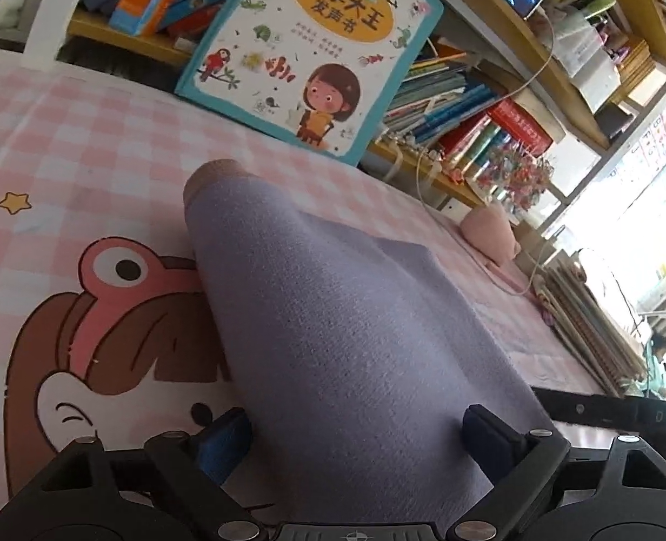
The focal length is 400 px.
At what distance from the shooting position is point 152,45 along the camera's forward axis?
360 mm

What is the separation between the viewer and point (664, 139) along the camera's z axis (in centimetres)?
115.6

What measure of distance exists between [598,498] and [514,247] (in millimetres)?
598

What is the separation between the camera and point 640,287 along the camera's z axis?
7.090 ft

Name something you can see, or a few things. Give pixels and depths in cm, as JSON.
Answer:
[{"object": "purple garment", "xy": [346, 332], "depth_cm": 14.6}, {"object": "picture book", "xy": [311, 45], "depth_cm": 41.6}]

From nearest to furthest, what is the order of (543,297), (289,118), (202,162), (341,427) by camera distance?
1. (341,427)
2. (202,162)
3. (289,118)
4. (543,297)

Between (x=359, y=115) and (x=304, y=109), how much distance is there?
74 millimetres

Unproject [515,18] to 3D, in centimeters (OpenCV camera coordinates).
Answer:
(24.7, -36.6, 44.8)

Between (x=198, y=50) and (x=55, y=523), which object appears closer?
(x=55, y=523)

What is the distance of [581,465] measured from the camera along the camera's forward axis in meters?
0.076

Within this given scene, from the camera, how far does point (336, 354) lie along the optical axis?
0.454 ft

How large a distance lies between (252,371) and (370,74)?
43.4cm

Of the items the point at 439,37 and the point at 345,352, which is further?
the point at 439,37

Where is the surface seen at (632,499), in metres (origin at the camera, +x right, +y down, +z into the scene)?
(0.057, 0.042, 0.052)

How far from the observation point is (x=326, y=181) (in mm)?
428

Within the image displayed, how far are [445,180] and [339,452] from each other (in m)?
0.613

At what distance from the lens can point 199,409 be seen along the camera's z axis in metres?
0.151

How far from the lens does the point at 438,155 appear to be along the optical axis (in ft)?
2.065
